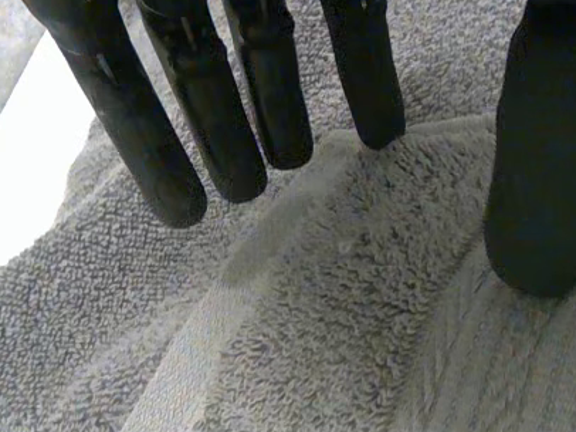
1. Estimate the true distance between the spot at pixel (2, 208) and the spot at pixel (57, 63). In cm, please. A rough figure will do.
They're about 17 cm apart.
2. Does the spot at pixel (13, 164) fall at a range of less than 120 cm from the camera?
yes
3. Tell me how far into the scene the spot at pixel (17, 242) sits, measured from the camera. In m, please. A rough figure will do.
Roughly 0.45 m.
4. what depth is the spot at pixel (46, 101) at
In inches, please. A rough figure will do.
Somewhere near 22 in.
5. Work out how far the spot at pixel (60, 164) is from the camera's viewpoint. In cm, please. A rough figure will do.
Maybe 47 cm.
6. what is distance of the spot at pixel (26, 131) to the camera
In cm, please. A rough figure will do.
It's roughly 54 cm from the lens.
